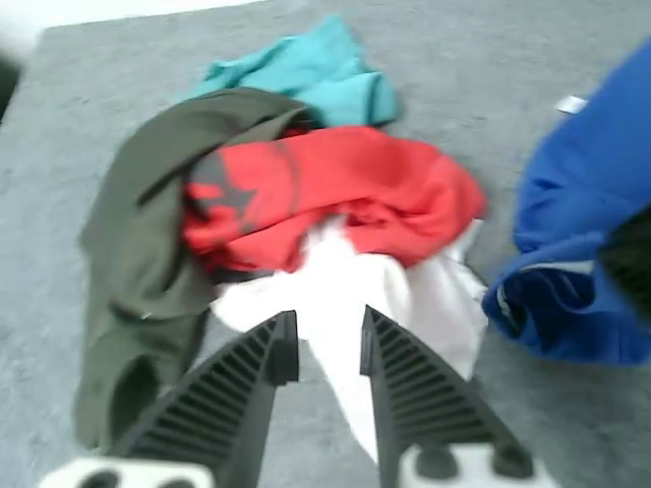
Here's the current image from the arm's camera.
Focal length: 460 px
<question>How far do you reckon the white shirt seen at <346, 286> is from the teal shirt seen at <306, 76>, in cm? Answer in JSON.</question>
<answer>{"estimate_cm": 22.6}</answer>
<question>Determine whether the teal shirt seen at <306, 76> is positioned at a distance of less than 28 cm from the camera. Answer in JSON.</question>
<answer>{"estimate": false}</answer>
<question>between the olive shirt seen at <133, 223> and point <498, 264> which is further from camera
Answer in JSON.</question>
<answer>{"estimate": "point <498, 264>"}</answer>
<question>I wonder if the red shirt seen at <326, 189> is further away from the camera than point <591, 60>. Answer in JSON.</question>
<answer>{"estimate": false}</answer>
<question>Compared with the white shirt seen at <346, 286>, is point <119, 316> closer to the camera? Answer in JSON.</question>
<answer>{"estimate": false}</answer>
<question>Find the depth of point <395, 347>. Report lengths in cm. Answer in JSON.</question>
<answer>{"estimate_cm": 11.1}</answer>
